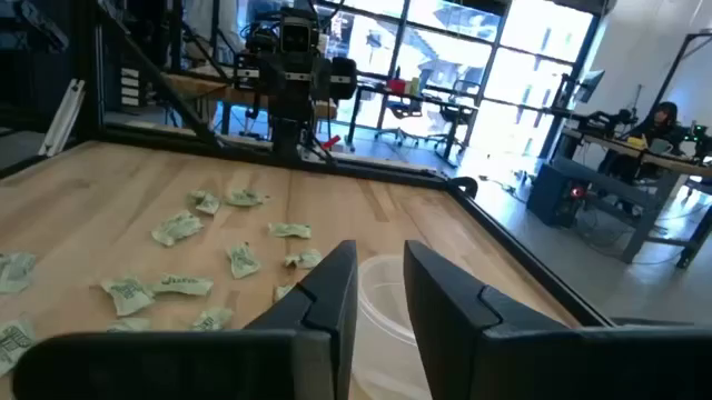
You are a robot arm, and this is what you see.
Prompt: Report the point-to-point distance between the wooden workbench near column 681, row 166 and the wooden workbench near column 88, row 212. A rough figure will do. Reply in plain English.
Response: I'd say 3508 millimetres.

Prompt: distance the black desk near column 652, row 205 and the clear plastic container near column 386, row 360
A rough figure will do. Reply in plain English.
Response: I get 3445 millimetres.

